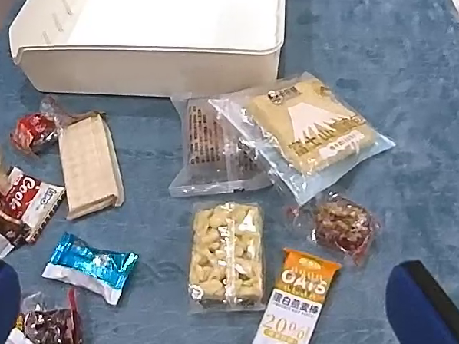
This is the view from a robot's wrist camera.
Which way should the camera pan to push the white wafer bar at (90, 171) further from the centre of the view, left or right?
right
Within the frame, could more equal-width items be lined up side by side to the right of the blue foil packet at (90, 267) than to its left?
yes
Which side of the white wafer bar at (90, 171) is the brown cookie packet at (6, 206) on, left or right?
left
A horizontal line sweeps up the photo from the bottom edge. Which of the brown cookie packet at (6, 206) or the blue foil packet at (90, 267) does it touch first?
the blue foil packet
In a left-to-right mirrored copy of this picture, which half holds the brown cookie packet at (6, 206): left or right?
right
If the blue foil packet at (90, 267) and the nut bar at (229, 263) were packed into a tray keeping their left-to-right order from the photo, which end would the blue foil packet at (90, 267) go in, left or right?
left
